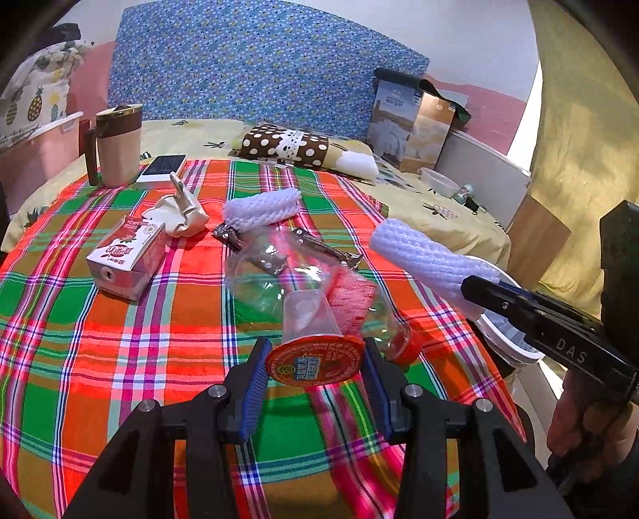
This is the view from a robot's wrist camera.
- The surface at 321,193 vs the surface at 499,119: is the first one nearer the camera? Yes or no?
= Yes.
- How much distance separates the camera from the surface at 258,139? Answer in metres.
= 0.687
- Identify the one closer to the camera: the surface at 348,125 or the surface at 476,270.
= surface at 476,270
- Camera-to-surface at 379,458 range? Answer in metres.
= 0.127
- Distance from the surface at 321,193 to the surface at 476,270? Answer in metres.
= 0.305
